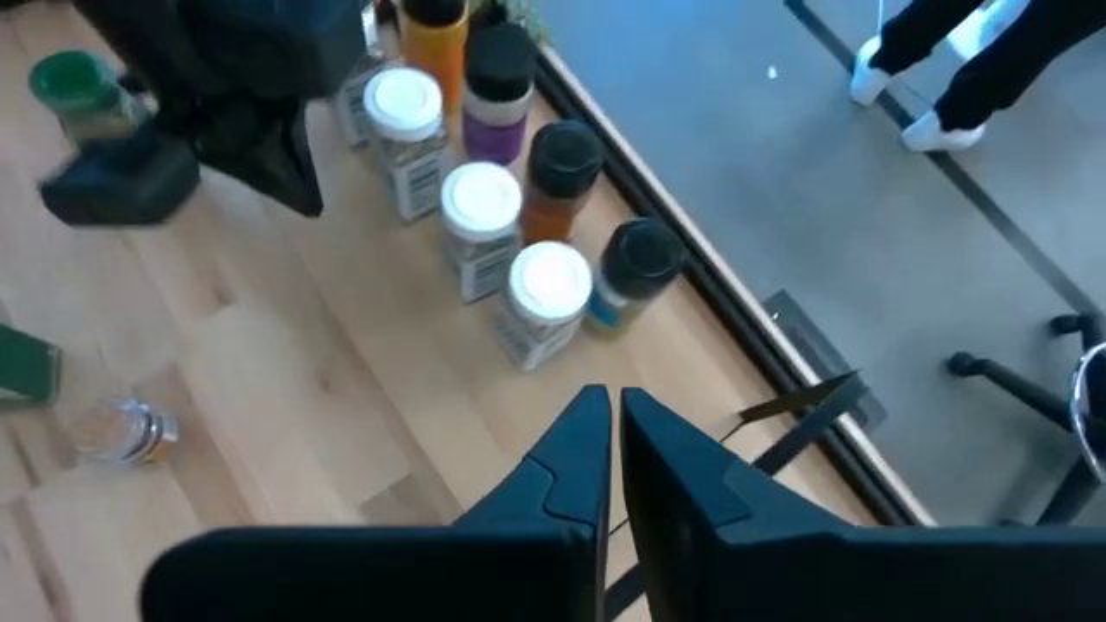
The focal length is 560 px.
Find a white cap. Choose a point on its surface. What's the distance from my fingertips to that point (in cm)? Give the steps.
Where the fingertips would meet: pixel (617, 408), depth: about 10.9 cm
White cap: pixel (401, 97), depth: about 32.7 cm
Ahead = object depth - fingertip depth = 32.7 - 10.9 = 21.8 cm
Right of the fingertips: about -10.6 cm
Down from the fingertips: about -14.5 cm
Distance = sqrt(ahead^2 + right^2 + down^2) = sqrt(21.8^2 + (-10.6)^2 + (-14.5)^2) = 28.2 cm
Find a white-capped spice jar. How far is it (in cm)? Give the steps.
Position in the image: (408, 147)
Edge pixels: (372, 150), (447, 137)
Size in pixels = sqrt((447 - 372)^2 + (150 - 137)^2) = 76 px
True size: about 4.7 cm
Depth = focal length * true size / size in pixels = 560 * 4.7 / 76 = 34.6 cm
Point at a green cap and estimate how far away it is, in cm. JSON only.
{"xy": [71, 80], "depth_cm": 34.6}
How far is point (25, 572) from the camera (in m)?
0.344
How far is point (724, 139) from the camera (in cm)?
157.2
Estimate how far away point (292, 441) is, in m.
0.394
